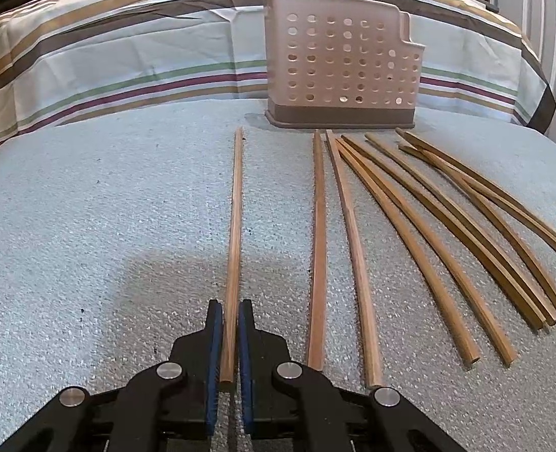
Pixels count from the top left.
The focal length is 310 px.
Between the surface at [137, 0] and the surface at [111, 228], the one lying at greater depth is the surface at [137, 0].
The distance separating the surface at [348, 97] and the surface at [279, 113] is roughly 8 cm.
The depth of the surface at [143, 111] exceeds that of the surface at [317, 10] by 11 cm.
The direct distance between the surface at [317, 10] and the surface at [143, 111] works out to 25 cm.
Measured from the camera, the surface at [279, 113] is 31 cm away.
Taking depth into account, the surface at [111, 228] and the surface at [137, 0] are 42 cm apart.
